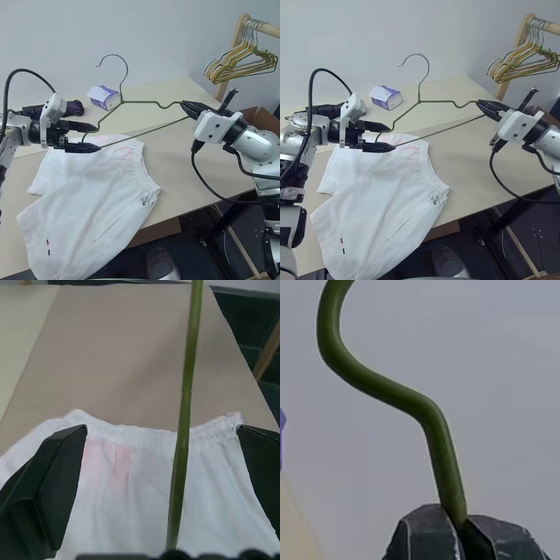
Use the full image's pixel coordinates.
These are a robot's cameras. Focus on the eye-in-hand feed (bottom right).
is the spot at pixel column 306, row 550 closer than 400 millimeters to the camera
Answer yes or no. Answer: No.
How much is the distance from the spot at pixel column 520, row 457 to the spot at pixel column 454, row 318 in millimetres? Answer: 183 millimeters.
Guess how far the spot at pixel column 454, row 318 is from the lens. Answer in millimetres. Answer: 704 millimeters.
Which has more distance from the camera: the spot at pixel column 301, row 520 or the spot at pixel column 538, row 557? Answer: The spot at pixel column 301, row 520.
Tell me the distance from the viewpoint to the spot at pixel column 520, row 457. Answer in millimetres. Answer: 689 millimeters.
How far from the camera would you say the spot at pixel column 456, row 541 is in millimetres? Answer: 74 millimeters.
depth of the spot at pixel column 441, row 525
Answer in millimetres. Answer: 79 millimeters.
